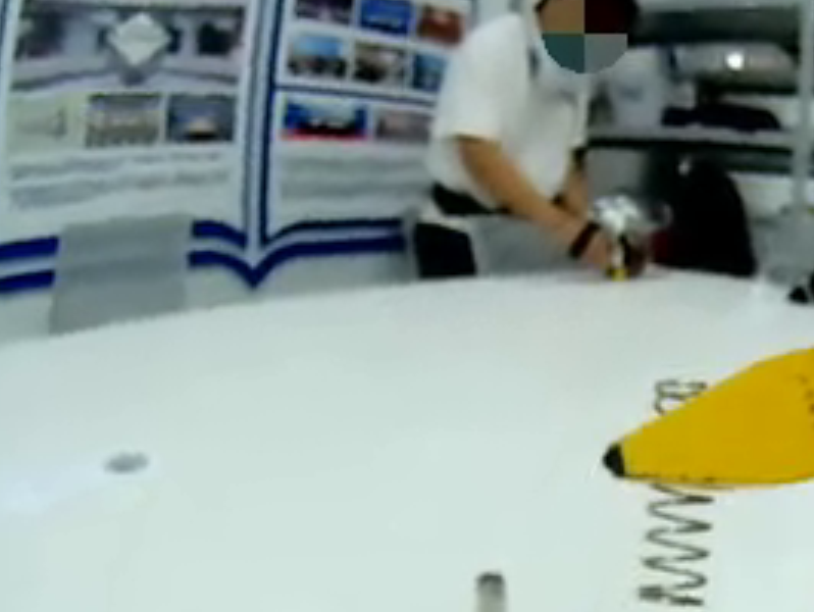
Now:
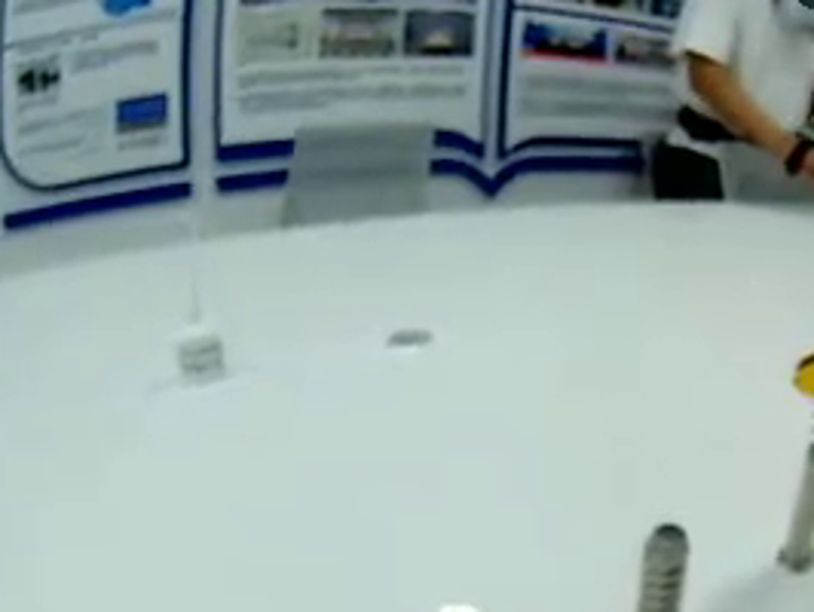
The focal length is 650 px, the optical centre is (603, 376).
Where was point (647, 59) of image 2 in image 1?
[406, 135]
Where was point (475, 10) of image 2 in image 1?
[237, 92]
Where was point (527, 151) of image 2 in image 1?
[290, 237]
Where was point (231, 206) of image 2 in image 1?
[3, 310]
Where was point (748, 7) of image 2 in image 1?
[507, 77]
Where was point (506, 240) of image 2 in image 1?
[248, 339]
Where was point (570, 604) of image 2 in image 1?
out of view
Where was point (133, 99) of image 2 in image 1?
out of view
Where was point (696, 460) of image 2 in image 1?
[398, 582]
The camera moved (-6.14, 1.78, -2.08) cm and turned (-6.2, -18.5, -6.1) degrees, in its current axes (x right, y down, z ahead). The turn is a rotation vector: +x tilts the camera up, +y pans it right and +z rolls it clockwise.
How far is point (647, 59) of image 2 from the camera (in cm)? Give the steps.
In image 1: (406, 135)
Lens distortion: too large to triangulate
Estimated depth ≈ 248.8 cm
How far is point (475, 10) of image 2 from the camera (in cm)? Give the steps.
In image 1: (237, 92)
Lens distortion: too large to triangulate
Estimated depth ≈ 201.3 cm
